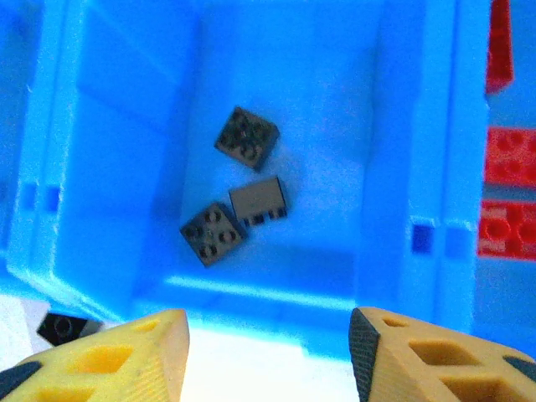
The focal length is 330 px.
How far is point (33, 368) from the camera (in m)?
0.061
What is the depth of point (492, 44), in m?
0.189
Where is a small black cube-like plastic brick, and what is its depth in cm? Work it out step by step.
Pixel: (248, 137)
Edges: (225, 125), (271, 150)
Apparent span = √((271 − 225)² + (150 − 125)²) = 52 px
Real span ≈ 3.4 cm
Distance = focal length × real span ÷ apparent span = 330 × 3.4 ÷ 52 = 21.6 cm
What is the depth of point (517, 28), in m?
0.202
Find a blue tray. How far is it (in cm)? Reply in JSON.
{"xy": [367, 84], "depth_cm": 22.0}
